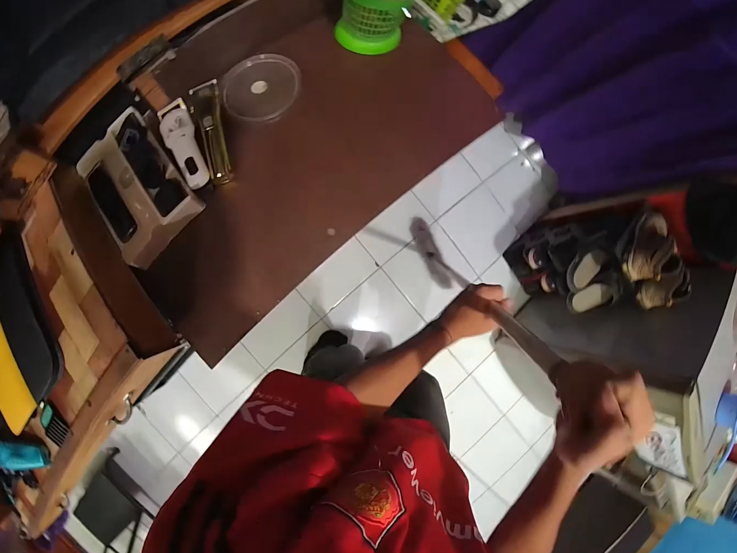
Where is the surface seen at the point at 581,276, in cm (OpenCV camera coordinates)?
(64.4, -0.9, 87.3)

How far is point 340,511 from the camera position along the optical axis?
0.169 meters

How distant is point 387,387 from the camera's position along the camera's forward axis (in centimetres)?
40.0

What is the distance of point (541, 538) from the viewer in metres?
0.226

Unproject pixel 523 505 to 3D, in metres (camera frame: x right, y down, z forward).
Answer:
(0.150, 0.228, 0.250)

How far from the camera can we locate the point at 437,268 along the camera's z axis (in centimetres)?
127.7

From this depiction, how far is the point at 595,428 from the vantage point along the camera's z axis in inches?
6.26

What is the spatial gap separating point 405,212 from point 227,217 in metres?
0.949

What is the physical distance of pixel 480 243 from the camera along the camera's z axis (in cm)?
137.8

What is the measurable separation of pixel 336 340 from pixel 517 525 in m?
1.030

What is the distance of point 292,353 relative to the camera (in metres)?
1.237

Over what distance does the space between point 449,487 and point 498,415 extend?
3.799ft

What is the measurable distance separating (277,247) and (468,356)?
1.080 metres

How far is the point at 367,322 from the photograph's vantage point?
1.272 metres

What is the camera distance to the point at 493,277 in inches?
54.04

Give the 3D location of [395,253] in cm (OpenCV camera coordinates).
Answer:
(10.5, -8.9, 130.6)

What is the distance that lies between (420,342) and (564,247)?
32.69 inches
